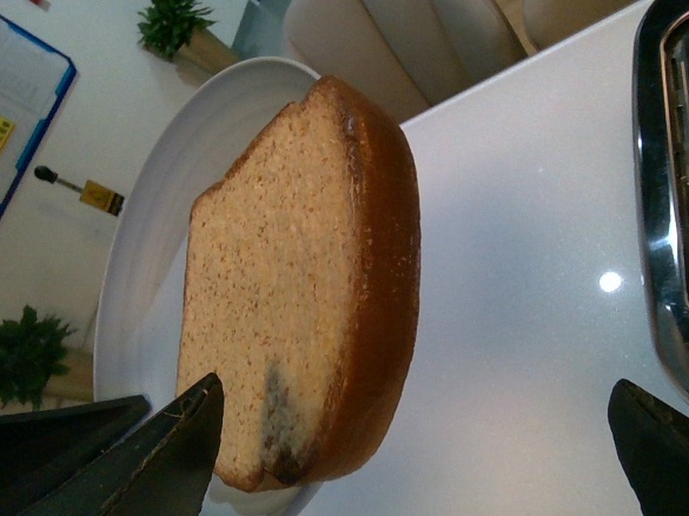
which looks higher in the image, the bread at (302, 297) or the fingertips The bread at (302, 297) is higher in the image.
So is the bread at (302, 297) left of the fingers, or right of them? From what I can see, left.
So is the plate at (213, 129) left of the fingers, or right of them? From what I can see, left.
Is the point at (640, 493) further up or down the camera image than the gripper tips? The point at (640, 493) is further down in the camera image.
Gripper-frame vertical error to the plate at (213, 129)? Go 0.023 m up.
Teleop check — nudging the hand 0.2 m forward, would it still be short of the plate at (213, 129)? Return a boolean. false
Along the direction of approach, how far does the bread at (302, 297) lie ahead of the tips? 0.019 m from the fingertips.
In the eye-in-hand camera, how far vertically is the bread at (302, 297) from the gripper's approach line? Move 0.012 m up.
